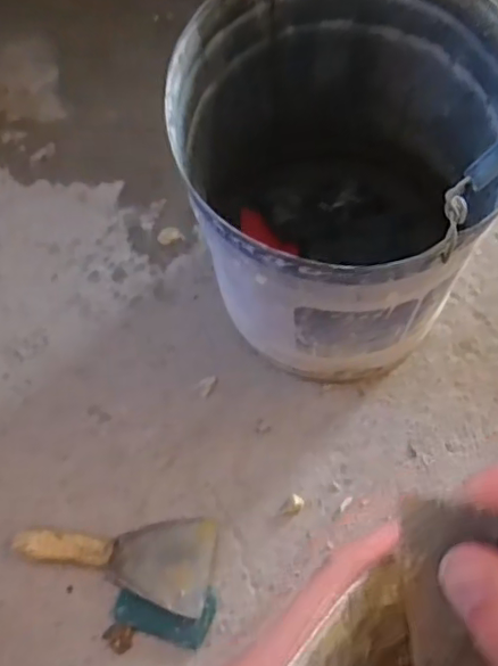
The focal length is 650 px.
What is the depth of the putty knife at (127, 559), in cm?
66.3
